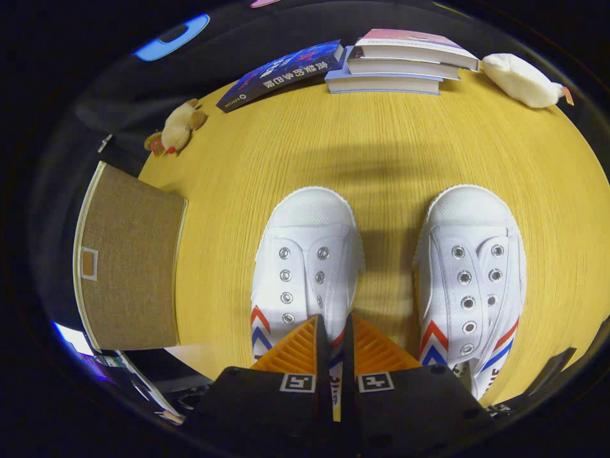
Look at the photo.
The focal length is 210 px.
**Question:** The table at (382, 146) is how far from the camera? Tell me briefly.
**Answer:** Close to 19.2 cm.

**Question:** What distance separates point (335, 135) from the camera? Tell me briefly.
**Answer:** I'd estimate 22.2 cm.

**Question:** distance camera point (247, 366)
Tell me briefly.
**Answer:** 18.9 cm, roughly.

**Question:** Where along the depth axis is point (236, 333), counting from the camera? Tell me briefly.
**Answer:** 20.5 cm or so.

**Question:** Where along the depth axis is point (358, 194), counting from the camera? Tell me briefly.
**Answer:** Somewhere near 18.8 cm.

**Question:** What's the range from the camera to point (316, 289)? Tell me briefly.
**Answer:** Depth: 14.1 cm.

